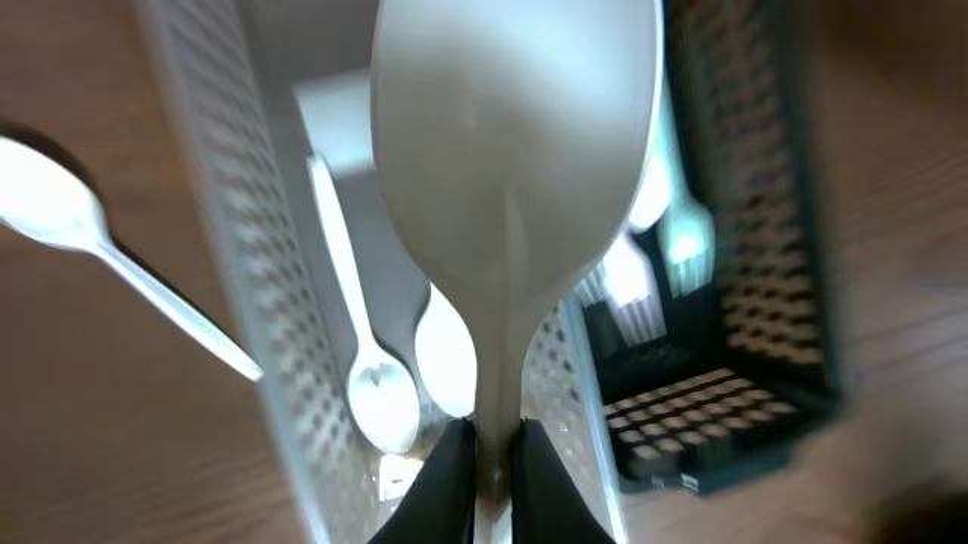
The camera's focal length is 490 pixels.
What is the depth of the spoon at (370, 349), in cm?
27.5
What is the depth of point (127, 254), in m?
0.26
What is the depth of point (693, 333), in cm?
29.8
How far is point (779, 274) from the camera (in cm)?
24.4
